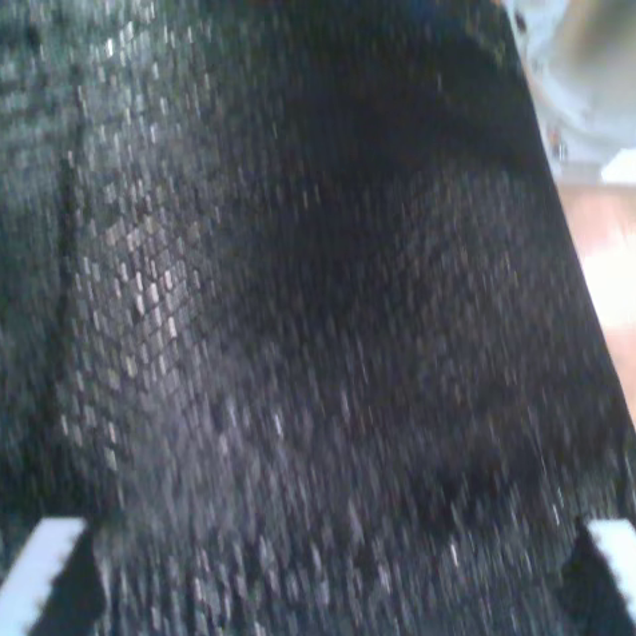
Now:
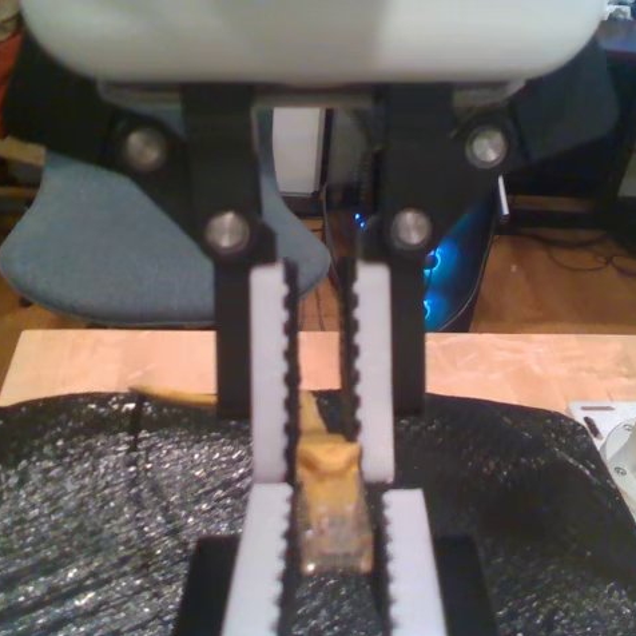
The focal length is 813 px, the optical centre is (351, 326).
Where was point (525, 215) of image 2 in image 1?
out of view
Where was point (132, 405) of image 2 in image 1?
out of view
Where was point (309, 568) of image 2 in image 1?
moved
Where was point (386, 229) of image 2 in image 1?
out of view
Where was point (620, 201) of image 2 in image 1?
out of view
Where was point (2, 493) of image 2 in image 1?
out of view
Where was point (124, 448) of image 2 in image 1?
out of view
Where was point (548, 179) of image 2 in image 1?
out of view
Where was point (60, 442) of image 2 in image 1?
out of view
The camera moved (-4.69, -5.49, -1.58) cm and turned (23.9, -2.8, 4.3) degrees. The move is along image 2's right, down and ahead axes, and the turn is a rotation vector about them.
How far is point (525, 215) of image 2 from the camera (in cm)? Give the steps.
Match in image 1: out of view, so can't triangulate
Depth by eye ≈ 234.3 cm
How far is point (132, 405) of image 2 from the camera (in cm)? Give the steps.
Match in image 1: out of view, so can't triangulate
Depth by eye ≈ 53.6 cm
